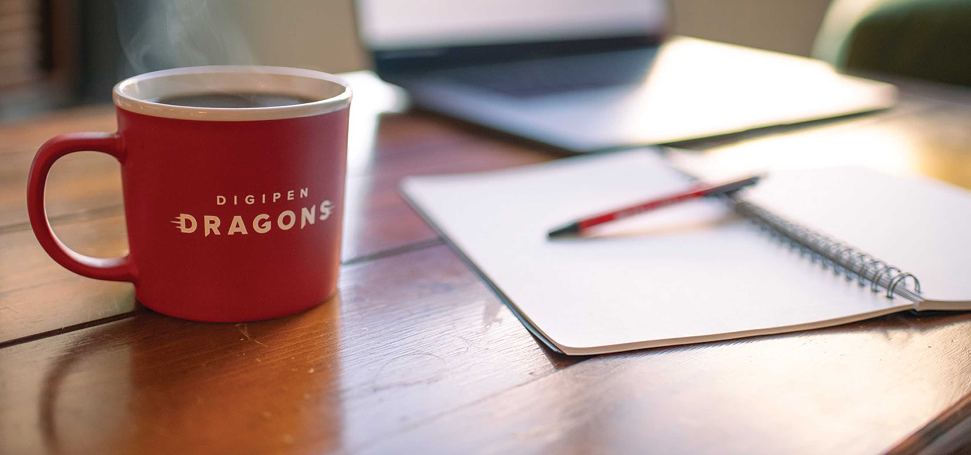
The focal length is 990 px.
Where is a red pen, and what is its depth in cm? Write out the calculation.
Position in the image: (651, 204)
Edge pixels: (549, 233), (760, 175)
Apparent span = √((760 − 549)² + (233 − 175)²) = 219 px
Physical span ≈ 10.3 cm
Depth = focal length × physical span / apparent span = 990 × 10.3 / 219 = 46.6 cm
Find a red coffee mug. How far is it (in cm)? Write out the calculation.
Position in the image: (219, 192)
Edge pixels: (30, 215), (342, 177)
Apparent span = √((342 − 30)² + (215 − 177)²) = 314 px
Physical span ≈ 11.1 cm
Depth = focal length × physical span / apparent span = 990 × 11.1 / 314 = 35.0 cm
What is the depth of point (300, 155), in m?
0.350
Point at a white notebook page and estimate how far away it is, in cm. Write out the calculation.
Position in the image: (632, 260)
Edge pixels: (407, 193), (908, 306)
Apparent span = √((908 − 407)² + (306 − 193)²) = 514 px
Physical span ≈ 21.8 cm
Depth = focal length × physical span / apparent span = 990 × 21.8 / 514 = 42.0 cm
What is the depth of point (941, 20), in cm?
98.4
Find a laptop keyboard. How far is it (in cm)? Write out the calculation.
Position in the image: (556, 74)
Edge pixels: (449, 78), (649, 66)
Apparent span = √((649 − 449)² + (78 − 66)²) = 200 px
Physical span ≈ 15.0 cm
Depth = focal length × physical span / apparent span = 990 × 15.0 / 200 = 74.2 cm
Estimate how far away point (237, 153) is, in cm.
33.9
